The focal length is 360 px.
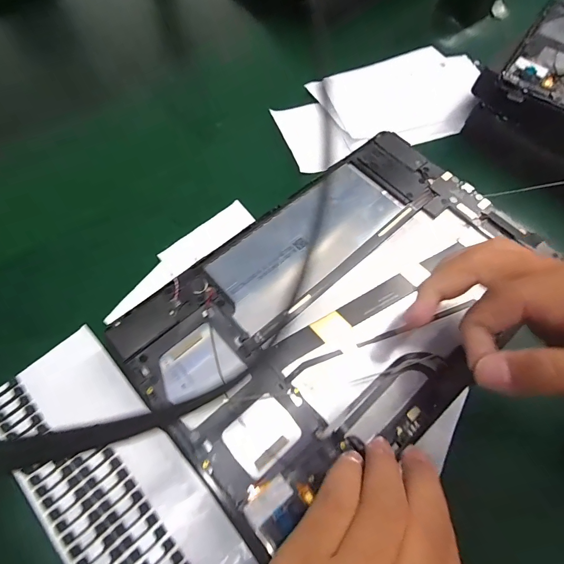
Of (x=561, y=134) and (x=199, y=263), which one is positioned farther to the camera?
(x=561, y=134)

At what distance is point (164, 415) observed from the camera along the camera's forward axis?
0.595ft

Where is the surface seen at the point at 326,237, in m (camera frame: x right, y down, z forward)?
(0.028, -0.028, 0.229)

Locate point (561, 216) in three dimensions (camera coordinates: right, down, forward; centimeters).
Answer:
(21.0, -4.9, 27.8)

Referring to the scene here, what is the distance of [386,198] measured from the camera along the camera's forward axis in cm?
24.6

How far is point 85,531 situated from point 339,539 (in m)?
0.137

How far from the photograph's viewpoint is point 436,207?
24.2 centimetres

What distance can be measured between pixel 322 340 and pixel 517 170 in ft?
0.735

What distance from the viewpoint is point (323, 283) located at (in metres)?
0.215

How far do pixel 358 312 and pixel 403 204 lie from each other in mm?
86

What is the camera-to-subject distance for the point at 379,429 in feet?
0.589

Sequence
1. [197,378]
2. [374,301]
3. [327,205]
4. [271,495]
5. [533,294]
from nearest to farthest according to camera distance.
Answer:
[533,294] < [271,495] < [197,378] < [374,301] < [327,205]

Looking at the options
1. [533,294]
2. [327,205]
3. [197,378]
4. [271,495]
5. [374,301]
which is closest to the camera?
[533,294]

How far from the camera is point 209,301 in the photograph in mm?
205

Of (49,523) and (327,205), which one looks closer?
(49,523)

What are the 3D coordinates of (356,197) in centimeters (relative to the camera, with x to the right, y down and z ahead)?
(5.0, -5.7, 24.5)

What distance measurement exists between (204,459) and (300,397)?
0.184ft

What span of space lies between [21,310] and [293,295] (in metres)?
0.265

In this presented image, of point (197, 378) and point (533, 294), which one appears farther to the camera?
point (197, 378)

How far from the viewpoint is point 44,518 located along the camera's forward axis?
0.175 m

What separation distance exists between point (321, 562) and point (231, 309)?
0.409 ft

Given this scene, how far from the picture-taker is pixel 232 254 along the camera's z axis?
0.221 metres

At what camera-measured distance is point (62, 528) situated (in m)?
0.174
